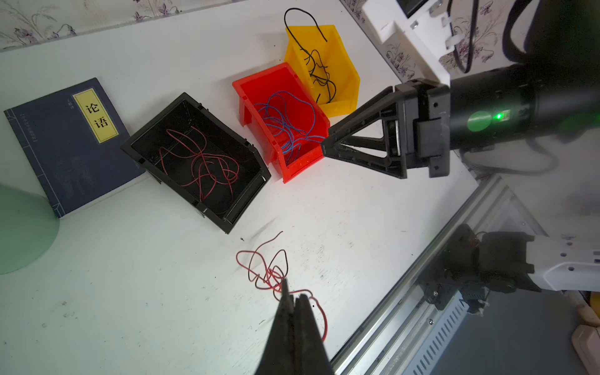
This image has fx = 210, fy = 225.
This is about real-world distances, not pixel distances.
The straight-line distance between point x=511, y=192 and point x=329, y=151 is 69.0 cm.
Between point x=329, y=151 and point x=123, y=13, the one that lies farther from the camera is point x=123, y=13.
Between point x=437, y=28 and point x=78, y=147, the greater distance from the camera belongs to point x=78, y=147.
The camera sees point x=511, y=192 at a depth of 59.1 cm.
Point x=537, y=122 sits 15.2 cm from the camera.
The actual distance between point x=431, y=293 and point x=437, y=28 is close to 43.9 cm.
The z-distance from the camera to point x=431, y=293 is 42.1 cm.
